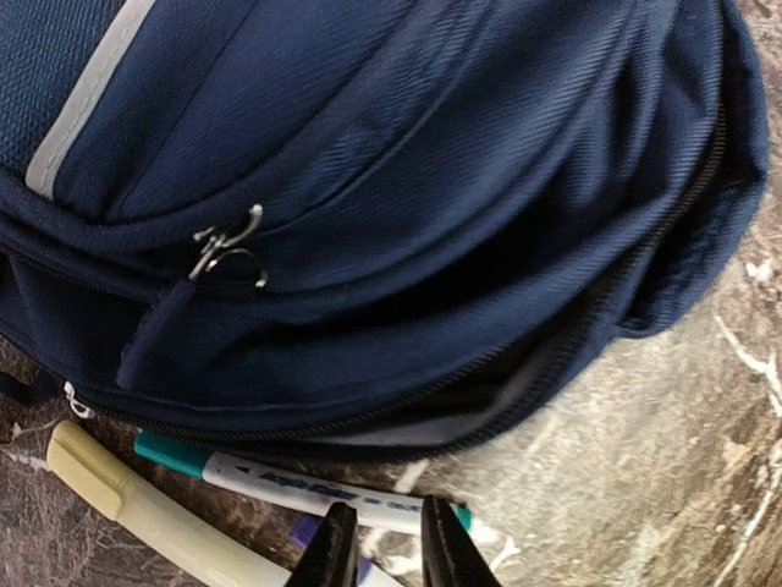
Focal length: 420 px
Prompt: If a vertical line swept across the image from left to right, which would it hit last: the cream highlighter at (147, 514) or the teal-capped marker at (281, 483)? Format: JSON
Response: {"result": "the teal-capped marker"}

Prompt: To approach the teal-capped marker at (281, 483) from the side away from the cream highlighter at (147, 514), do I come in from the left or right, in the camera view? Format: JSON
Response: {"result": "right"}

